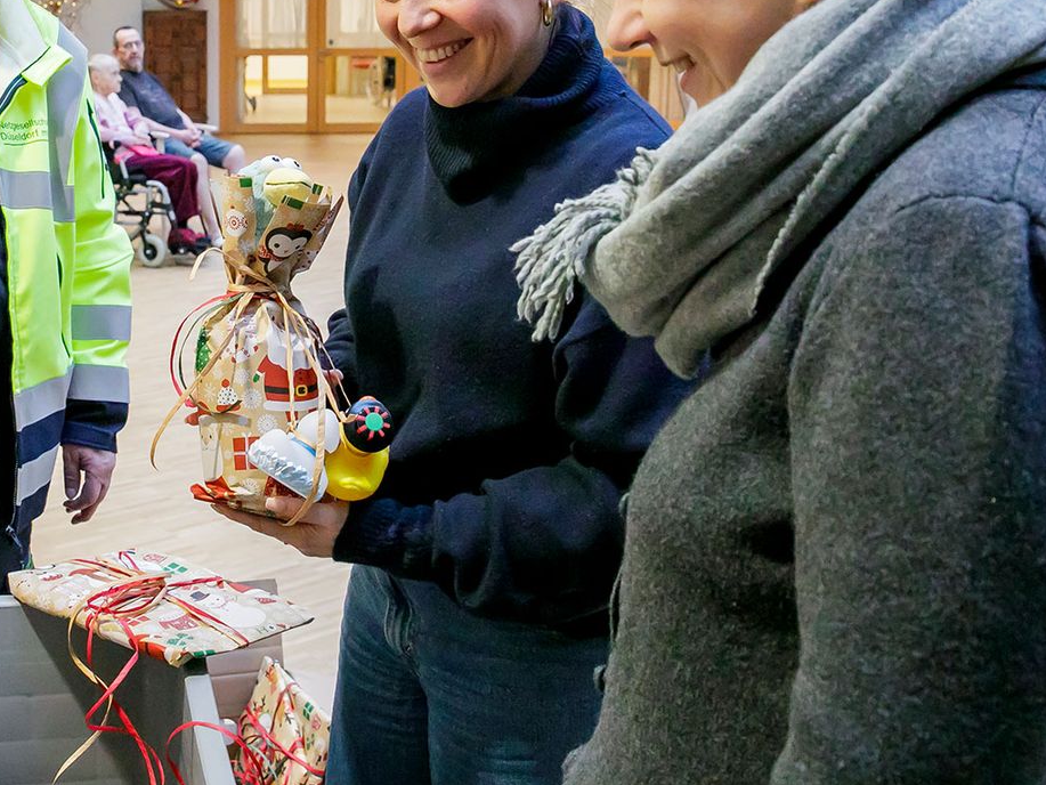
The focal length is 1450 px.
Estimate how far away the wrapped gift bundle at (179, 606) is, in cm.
172.2
